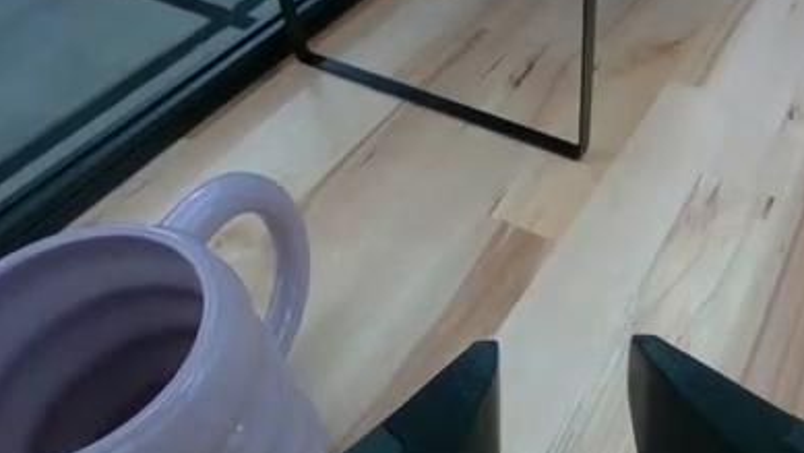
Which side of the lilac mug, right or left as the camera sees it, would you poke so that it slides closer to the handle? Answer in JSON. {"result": "left"}
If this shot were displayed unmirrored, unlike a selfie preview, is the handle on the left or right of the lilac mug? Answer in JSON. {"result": "right"}
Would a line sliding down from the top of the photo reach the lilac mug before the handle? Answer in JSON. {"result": "no"}
